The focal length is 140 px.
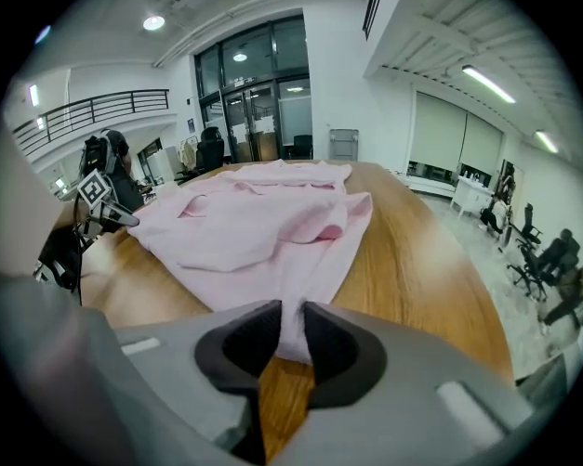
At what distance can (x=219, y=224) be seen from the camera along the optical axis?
185 millimetres

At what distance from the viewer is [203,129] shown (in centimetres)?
352.9

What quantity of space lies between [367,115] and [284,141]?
2203 mm

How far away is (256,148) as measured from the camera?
3.741 metres

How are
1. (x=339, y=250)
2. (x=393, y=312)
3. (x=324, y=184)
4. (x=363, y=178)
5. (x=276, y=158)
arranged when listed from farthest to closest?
(x=276, y=158) → (x=363, y=178) → (x=324, y=184) → (x=339, y=250) → (x=393, y=312)

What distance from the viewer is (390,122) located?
88.53 inches

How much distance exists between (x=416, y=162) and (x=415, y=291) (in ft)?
14.406

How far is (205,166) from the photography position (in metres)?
1.308

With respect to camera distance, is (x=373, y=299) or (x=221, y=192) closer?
(x=373, y=299)

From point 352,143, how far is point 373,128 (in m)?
0.612

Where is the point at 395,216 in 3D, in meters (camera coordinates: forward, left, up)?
(0.216, -0.187, 0.029)

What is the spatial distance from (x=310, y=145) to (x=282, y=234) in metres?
3.764

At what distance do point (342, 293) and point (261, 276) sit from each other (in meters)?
0.079

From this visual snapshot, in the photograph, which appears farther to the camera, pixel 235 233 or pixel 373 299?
pixel 235 233

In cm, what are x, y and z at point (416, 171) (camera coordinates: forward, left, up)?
(276.3, -327.1, 163.6)

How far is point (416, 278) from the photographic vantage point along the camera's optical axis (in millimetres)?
118

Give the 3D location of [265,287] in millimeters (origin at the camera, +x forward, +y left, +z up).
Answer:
(126, 25, -51)

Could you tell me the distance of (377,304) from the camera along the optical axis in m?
0.106

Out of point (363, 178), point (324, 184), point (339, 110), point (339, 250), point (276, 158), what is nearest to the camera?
point (339, 250)

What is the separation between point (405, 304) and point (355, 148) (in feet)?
11.866

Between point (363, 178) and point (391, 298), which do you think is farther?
point (363, 178)

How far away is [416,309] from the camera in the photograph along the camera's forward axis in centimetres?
9.4

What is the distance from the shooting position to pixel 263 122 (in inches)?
127.11
